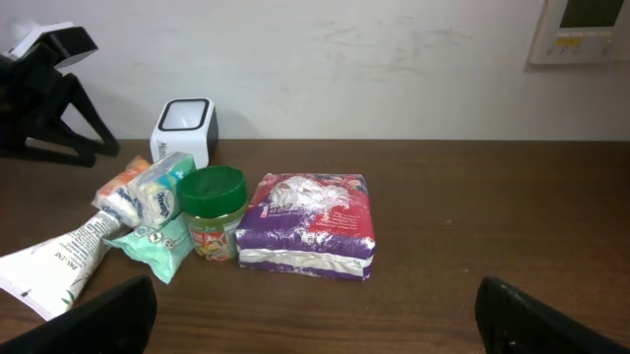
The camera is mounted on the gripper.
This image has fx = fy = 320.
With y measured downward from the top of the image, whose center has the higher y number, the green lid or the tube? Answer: the tube
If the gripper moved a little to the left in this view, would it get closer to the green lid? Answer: yes
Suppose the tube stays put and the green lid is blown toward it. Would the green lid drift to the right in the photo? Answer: no
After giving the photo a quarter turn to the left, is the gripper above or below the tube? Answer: above
